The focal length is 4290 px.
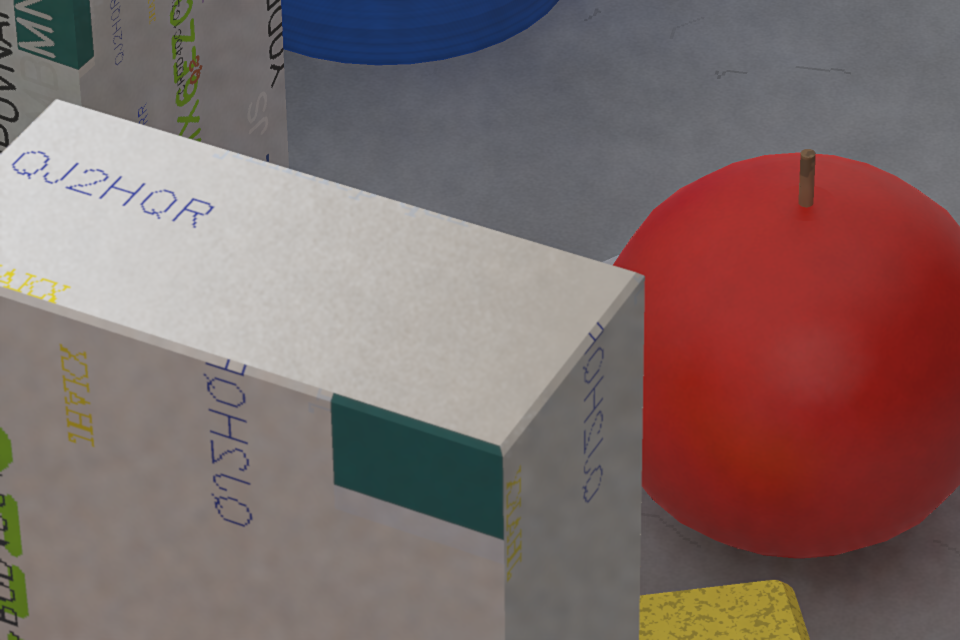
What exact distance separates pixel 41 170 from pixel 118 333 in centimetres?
3.4

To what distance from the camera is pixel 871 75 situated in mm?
854

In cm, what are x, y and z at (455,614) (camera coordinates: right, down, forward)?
(-0.3, 3.5, 50.9)

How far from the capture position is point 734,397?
701 millimetres

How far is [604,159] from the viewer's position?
32.78 inches

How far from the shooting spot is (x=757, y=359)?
2.292 ft

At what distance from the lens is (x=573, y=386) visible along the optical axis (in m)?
0.504

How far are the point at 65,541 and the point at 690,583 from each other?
8.66 inches

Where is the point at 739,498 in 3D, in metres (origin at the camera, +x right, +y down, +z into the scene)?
(0.043, 0.030, 0.709)

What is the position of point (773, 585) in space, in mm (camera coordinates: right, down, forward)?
(47, 43, 691)

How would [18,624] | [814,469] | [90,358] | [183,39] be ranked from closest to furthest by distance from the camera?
1. [90,358]
2. [18,624]
3. [814,469]
4. [183,39]

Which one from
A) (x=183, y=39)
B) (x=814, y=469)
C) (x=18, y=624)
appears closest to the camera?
(x=18, y=624)

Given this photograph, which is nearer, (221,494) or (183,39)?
(221,494)

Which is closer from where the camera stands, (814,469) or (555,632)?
(555,632)

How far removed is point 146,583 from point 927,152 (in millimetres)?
334

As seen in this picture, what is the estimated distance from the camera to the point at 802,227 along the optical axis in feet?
2.321

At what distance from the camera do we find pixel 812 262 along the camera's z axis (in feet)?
2.305

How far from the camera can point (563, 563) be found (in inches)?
20.40

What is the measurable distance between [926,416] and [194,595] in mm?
207

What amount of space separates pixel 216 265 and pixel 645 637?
7.24 inches

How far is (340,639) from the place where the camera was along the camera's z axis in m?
0.521

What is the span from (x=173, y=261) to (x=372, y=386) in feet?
0.113

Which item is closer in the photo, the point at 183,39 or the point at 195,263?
the point at 195,263
